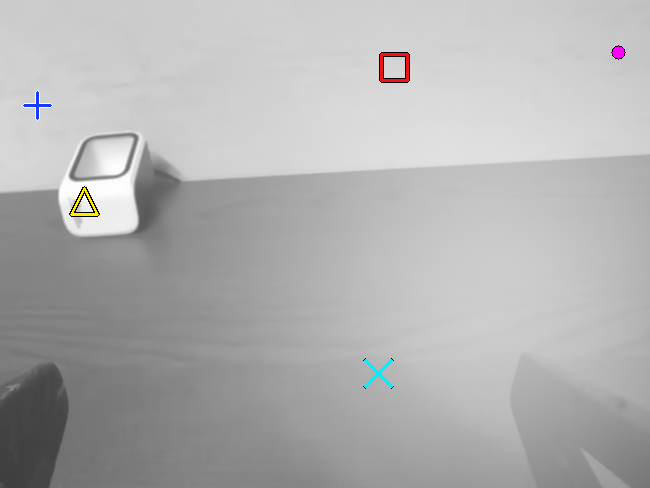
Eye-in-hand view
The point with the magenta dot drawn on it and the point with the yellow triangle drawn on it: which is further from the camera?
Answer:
point with the magenta dot drawn on it
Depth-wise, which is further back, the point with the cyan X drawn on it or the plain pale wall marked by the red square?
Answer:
plain pale wall marked by the red square
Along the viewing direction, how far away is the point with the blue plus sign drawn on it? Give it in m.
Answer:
0.534
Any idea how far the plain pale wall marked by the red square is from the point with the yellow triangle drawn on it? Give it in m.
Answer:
0.391
